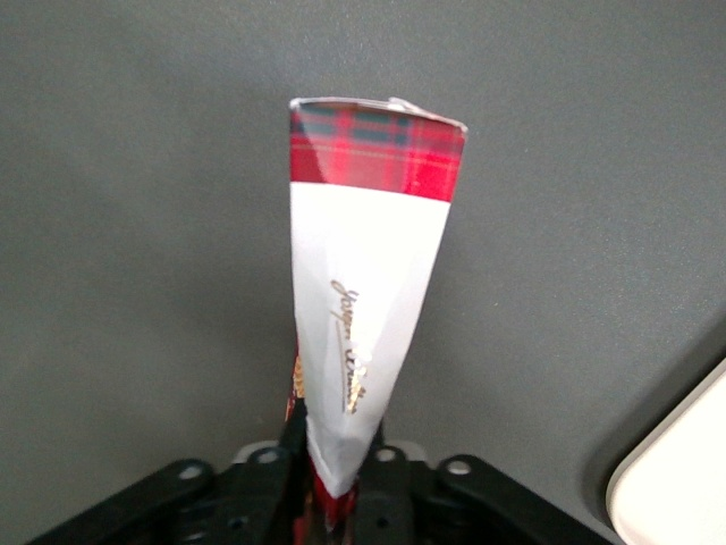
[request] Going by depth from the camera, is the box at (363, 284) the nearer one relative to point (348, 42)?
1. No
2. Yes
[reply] 2. Yes
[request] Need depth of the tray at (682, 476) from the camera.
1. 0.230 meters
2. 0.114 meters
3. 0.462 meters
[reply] 1. 0.230 meters
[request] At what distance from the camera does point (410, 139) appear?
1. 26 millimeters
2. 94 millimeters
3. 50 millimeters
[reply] 2. 94 millimeters
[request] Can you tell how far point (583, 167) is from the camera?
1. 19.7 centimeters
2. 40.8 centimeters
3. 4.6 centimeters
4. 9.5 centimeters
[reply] 1. 19.7 centimeters
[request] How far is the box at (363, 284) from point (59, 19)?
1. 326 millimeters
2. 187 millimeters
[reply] 2. 187 millimeters
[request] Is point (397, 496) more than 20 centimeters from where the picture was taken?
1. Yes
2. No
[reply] 2. No
